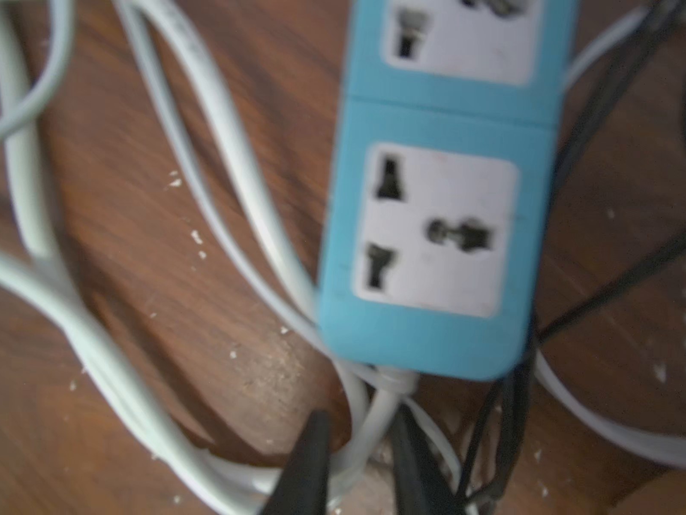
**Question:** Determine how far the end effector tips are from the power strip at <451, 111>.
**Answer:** 9.0 cm

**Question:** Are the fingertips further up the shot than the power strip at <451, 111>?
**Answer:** no

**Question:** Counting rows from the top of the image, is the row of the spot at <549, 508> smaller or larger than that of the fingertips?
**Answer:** larger

